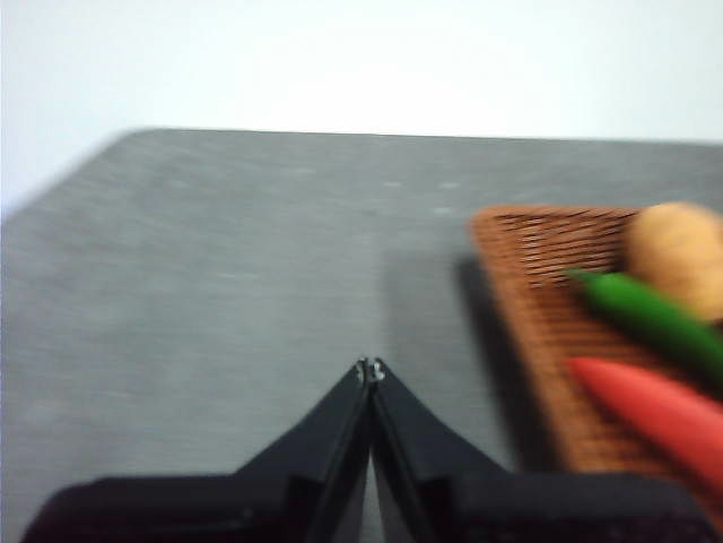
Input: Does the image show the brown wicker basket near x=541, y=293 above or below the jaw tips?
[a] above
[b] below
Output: a
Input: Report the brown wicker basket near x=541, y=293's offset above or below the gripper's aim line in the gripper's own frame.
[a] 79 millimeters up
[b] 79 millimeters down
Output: b
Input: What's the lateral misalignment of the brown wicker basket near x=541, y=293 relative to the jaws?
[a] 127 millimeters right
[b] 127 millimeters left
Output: a
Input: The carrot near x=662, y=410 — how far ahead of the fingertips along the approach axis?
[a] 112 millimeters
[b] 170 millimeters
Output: a
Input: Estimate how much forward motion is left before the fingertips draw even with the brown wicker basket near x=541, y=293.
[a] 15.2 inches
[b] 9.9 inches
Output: b
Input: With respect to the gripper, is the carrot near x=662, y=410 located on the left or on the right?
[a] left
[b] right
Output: b
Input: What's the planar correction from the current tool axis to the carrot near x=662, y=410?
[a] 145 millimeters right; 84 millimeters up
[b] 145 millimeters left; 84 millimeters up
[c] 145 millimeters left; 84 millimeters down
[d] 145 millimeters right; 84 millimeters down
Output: d
